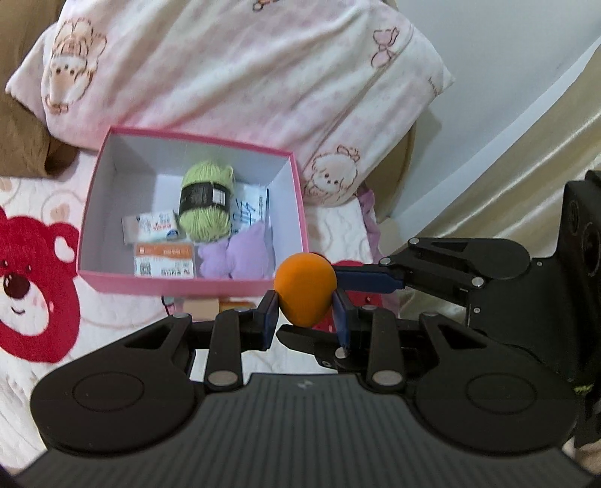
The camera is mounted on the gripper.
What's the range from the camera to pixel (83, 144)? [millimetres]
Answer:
319
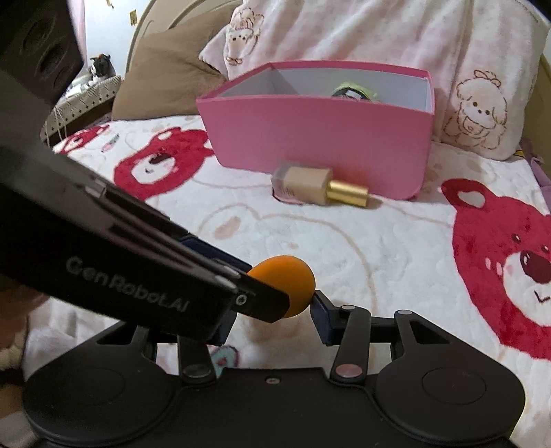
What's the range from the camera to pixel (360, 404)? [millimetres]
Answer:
44
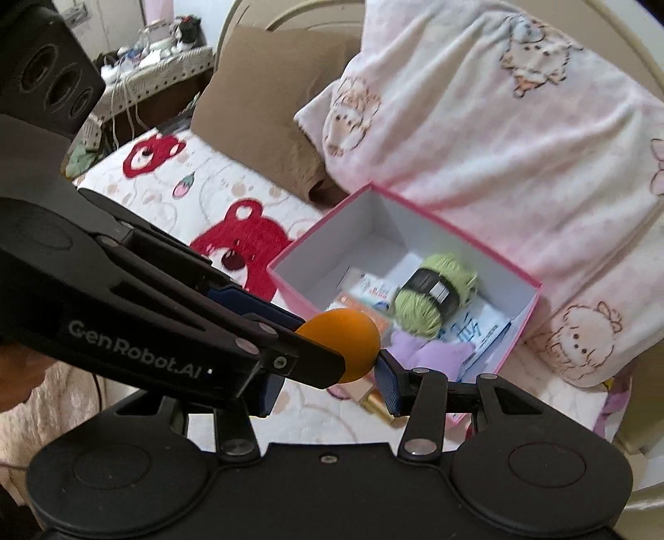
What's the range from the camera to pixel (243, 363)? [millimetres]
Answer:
75
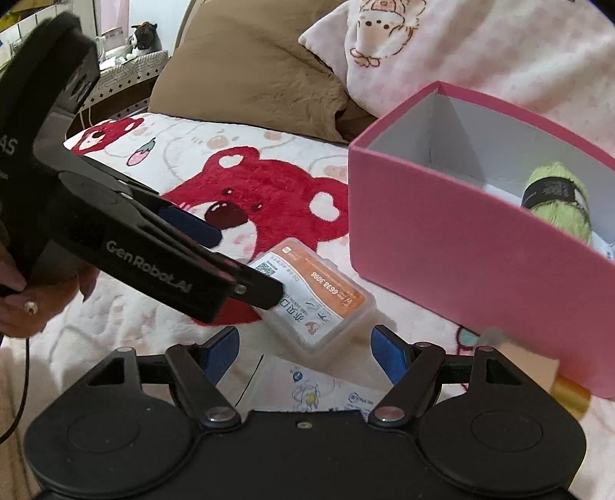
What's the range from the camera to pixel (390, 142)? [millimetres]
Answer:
189
